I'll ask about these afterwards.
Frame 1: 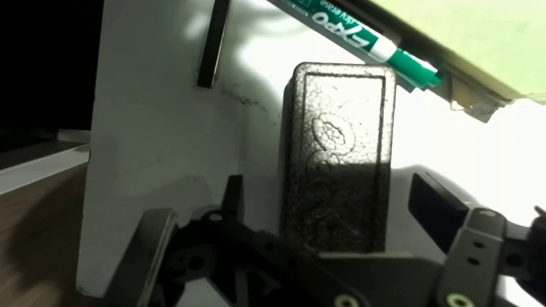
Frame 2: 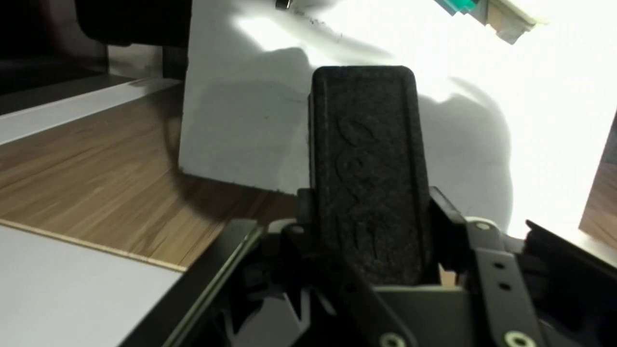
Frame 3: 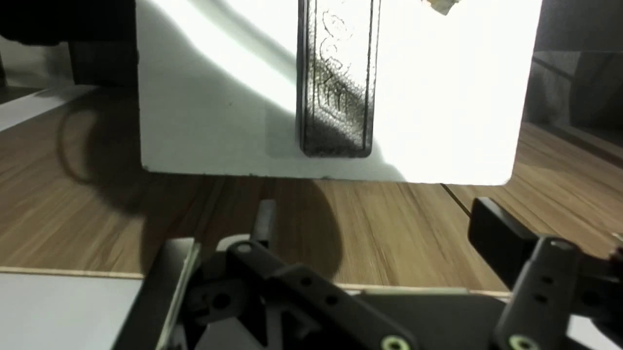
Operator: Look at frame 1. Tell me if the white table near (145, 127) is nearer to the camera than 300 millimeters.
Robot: yes
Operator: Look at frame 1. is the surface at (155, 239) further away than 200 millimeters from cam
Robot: no
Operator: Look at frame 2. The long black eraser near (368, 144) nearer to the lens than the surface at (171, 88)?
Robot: yes
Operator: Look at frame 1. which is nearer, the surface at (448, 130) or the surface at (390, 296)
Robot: The surface at (390, 296).
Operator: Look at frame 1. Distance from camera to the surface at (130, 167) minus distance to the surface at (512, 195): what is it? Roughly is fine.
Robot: Looks like 32 millimeters.
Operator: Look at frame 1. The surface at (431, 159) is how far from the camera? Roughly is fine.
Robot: Close to 167 millimeters.
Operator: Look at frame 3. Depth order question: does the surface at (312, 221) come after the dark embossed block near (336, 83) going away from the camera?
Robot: yes
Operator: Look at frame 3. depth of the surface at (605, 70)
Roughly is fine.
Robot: The surface at (605, 70) sits about 1129 millimeters away.
